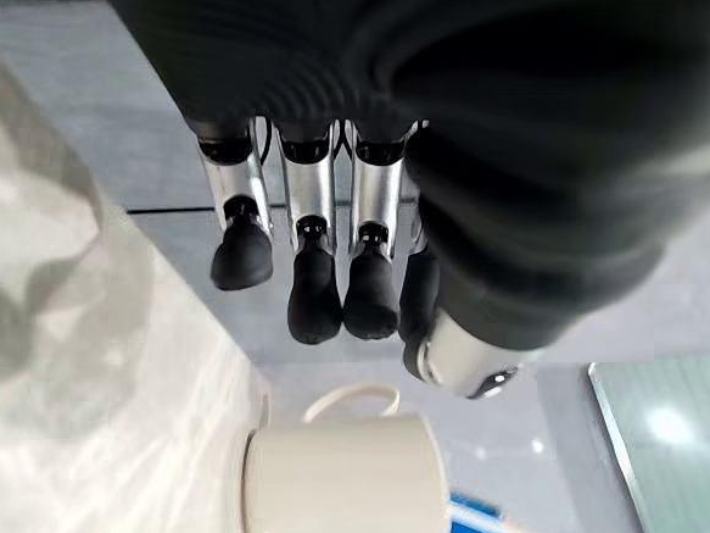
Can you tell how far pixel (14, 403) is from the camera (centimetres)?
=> 7.6 centimetres
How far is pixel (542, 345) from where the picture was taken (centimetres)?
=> 7.6 centimetres
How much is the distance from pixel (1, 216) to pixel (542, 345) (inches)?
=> 4.5 inches
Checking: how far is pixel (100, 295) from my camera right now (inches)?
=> 4.3 inches
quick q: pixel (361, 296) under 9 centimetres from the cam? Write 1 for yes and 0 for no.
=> 0
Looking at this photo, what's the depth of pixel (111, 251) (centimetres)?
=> 11.7 centimetres
